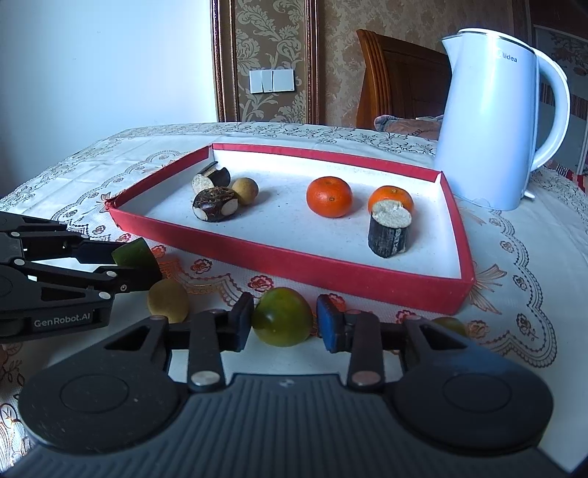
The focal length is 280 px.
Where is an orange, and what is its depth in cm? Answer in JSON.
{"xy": [329, 198], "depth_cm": 24.2}
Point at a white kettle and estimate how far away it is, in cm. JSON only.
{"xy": [487, 155], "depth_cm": 26.3}
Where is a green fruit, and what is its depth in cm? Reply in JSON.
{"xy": [282, 316], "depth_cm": 12.4}
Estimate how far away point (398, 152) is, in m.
0.441
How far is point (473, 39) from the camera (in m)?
0.211
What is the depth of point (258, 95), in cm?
92.4
